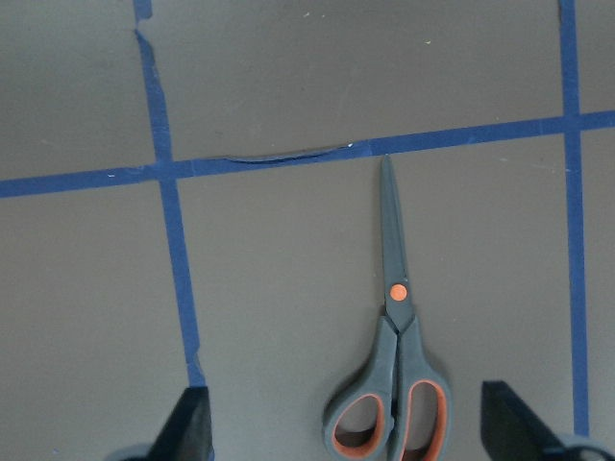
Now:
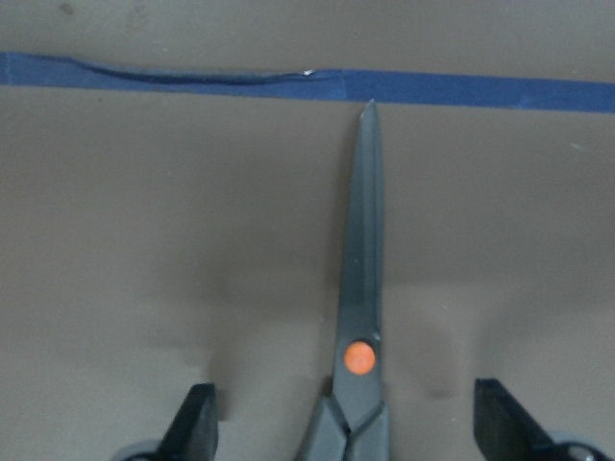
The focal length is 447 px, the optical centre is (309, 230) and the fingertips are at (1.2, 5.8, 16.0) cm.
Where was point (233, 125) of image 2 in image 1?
[314, 179]
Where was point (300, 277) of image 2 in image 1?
[359, 254]
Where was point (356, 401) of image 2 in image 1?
[400, 316]
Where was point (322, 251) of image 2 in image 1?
[369, 238]
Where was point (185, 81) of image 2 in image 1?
[286, 160]
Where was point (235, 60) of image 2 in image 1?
[311, 144]
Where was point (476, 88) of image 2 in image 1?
[443, 137]
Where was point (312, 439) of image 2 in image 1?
[379, 339]
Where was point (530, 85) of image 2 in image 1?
[473, 130]
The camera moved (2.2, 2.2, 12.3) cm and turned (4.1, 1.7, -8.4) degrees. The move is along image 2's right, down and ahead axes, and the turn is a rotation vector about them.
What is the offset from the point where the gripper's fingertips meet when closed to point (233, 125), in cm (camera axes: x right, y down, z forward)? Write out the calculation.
Same point in image 1: (314, 179)
Lens distortion: small
Corrected for the turn = (314, 179) rotated by (-4.1, -1.7, 8.4) degrees = (306, 211)
Parallax in y = 211 - 125 = 86 px
Pixels from centre = 211 - 230 = -19 px
Depth = (focal length * move down - pixels from centre * move ahead) / parallax = (447 * 2.2 - (-19) * 12.3) / 86 = (983.4 - (-233.7)) / 86 = 1217.1 / 86 = 14.2 cm
Right of the camera = (x - centre x) * depth / focal length = (233 - 309) * 14.2 / 447 = -2.4 cm
Down from the camera = (y - centre y) * depth / focal length = (125 - 230) * 14.2 / 447 = -3.3 cm
Offset = (right, down, depth) - fingertips = (-2.4, -3.3, 14.2) - (1.2, 5.8, 16.0) = (-3.6, -9.1, -1.8) cm
If I closed now, would that point be between the fingertips? no
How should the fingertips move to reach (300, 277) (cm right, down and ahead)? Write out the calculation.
Same point in image 1: (359, 254)
Lens distortion: small
Corrected for the turn = (359, 254) rotated by (-4.1, -1.7, 8.4) degrees = (340, 292)
Parallax in x = 340 - 300 = 40 px
Pixels from centre = 340 - 309 = 31 px
Depth = (focal length * move right - pixels from centre * move ahead) / parallax = (447 * 2.2 - 31 * 12.3) / 40 = (983.4 - 381.3) / 40 = 602.1 / 40 = 15.1 cm
Right of the camera = (x - centre x) * depth / focal length = (300 - 309) * 15.1 / 447 = -0.3 cm
Down from the camera = (y - centre y) * depth / focal length = (277 - 230) * 15.1 / 447 = 1.6 cm
Offset = (right, down, depth) - fingertips = (-0.3, 1.6, 15.1) - (1.2, 5.8, 16.0) = (-1.5, -4.2, -0.9) cm
If I closed now, would that point be between the fingertips? no
